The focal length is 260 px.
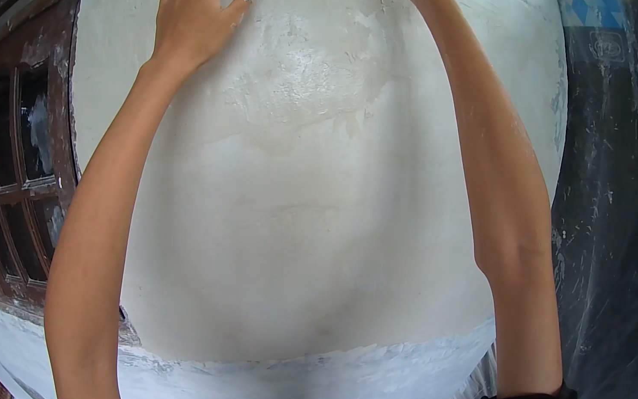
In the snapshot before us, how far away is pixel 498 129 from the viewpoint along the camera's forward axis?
0.155 meters

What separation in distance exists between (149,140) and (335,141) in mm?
203

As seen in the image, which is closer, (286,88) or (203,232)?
(286,88)

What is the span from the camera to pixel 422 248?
15.16 inches

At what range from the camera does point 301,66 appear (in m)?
0.267

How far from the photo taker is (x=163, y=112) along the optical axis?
175mm

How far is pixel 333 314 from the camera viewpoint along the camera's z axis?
39.3 centimetres

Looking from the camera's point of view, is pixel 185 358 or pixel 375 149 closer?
pixel 375 149

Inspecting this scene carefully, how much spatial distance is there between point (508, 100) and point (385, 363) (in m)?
0.540

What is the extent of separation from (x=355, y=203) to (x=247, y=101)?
0.597 ft

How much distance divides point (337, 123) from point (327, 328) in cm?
32.0

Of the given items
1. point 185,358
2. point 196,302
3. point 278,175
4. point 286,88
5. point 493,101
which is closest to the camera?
point 493,101

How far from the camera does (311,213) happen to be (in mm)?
328

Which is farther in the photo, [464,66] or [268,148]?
[268,148]

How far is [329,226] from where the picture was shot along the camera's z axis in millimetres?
340

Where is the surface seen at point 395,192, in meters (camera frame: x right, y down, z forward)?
(0.102, -0.010, 0.343)

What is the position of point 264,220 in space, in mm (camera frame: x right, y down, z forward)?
(-66, 25, 317)

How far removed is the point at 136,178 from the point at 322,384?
21.01 inches

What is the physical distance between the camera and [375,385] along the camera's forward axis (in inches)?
20.18

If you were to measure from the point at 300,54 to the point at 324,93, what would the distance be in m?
0.053

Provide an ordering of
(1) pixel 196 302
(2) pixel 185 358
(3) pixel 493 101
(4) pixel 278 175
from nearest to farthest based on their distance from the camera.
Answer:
(3) pixel 493 101 < (4) pixel 278 175 < (1) pixel 196 302 < (2) pixel 185 358

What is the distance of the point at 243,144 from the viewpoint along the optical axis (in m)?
0.284

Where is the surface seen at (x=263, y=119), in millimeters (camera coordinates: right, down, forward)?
(-61, -90, 280)
